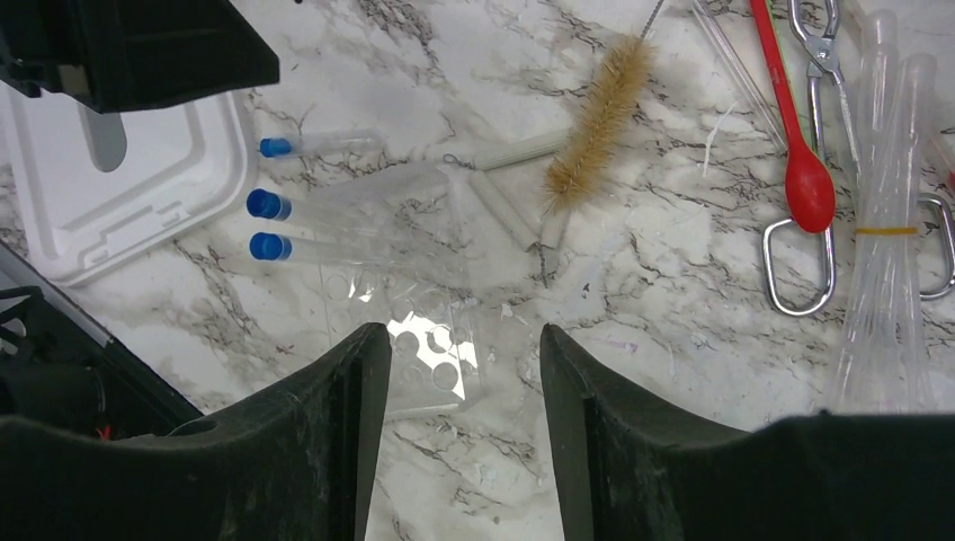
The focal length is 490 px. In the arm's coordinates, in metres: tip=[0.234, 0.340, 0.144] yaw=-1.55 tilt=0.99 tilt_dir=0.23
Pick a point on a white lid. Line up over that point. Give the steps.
White lid: at (107, 202)
Going straight down, the gripper lands at: (542, 327)
Offset right in the picture ≈ -0.315 m
Offset up in the picture ≈ 0.092 m
Picture right, in the arm's axes = (cos(yaw), sin(yaw)) = (cos(-1.55), sin(-1.55)) = (0.021, -1.000)
Picture up, in the arm's axes = (-sin(yaw), cos(yaw)) = (1.000, 0.021)
Move = offset right × picture right + offset up × picture up = -0.315 × (0.021, -1.000) + 0.092 × (1.000, 0.021) = (0.085, 0.317) m
New position = tip + move = (0.234, 0.340) + (0.085, 0.317) = (0.319, 0.657) m
Distance to move = √(0.085² + 0.317²) = 0.328 m
Already lined up (within 0.02 m)? 0.328 ≥ 0.02, so no
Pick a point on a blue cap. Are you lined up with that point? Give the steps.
Blue cap: at (269, 247)
Going straight down, the gripper lands at: (542, 327)
Offset right in the picture ≈ -0.109 m
Offset up in the picture ≈ 0.038 m
Picture right, in the arm's axes = (cos(yaw), sin(yaw)) = (cos(-1.55), sin(-1.55)) = (0.021, -1.000)
Picture up, in the arm's axes = (-sin(yaw), cos(yaw)) = (1.000, 0.021)
Move = offset right × picture right + offset up × picture up = -0.109 × (0.021, -1.000) + 0.038 × (1.000, 0.021) = (0.036, 0.110) m
New position = tip + move = (0.234, 0.340) + (0.036, 0.110) = (0.270, 0.450) m
Distance to move = √(0.036² + 0.110²) = 0.116 m
Lined up (within 0.02 m)? 0.116 ≥ 0.02, so no
